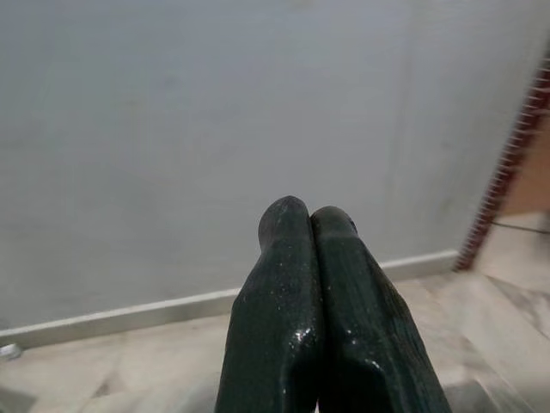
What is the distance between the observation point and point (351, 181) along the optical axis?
0.83m

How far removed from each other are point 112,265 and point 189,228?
21.3cm

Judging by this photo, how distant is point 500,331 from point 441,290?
0.17 metres

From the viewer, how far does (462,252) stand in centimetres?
103.8

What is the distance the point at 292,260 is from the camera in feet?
0.22

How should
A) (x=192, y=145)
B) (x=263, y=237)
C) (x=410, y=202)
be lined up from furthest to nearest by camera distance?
1. (x=410, y=202)
2. (x=192, y=145)
3. (x=263, y=237)

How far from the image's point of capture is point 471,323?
3.102ft

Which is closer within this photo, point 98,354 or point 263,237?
point 263,237

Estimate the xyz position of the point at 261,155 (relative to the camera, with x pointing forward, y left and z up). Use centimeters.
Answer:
(76.7, 3.0, 10.5)

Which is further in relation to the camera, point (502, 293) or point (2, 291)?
point (502, 293)

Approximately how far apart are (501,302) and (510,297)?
3.8 cm

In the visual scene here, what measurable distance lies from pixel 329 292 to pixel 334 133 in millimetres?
730

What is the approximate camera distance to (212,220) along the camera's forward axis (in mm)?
821

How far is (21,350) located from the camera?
0.94 meters

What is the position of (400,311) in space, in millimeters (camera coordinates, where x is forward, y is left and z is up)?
(62, -22, -19)

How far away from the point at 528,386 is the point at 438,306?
25.3 centimetres

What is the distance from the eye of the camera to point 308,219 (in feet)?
0.29

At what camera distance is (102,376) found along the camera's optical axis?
0.88 m

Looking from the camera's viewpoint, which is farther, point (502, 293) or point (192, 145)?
point (502, 293)

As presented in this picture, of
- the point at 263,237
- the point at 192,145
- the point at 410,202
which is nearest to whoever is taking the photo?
the point at 263,237

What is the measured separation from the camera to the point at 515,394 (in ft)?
2.67

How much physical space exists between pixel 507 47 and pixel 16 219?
3.736 feet

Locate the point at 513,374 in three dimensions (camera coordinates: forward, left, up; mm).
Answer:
(844, -577, -416)
